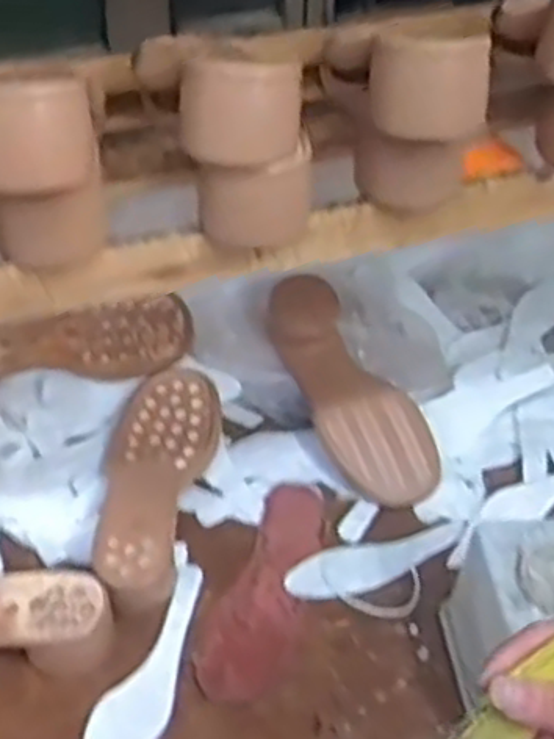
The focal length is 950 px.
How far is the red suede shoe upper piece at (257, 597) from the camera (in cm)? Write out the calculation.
Edges: (291, 484), (228, 703)
True size ≈ 18.3 cm
Apparent size = √((291 - 228)² + (703 - 484)²) = 228 px
Distance from the camera = focal length · true size / apparent size = 950 · 18.3 / 228 = 76.2 cm
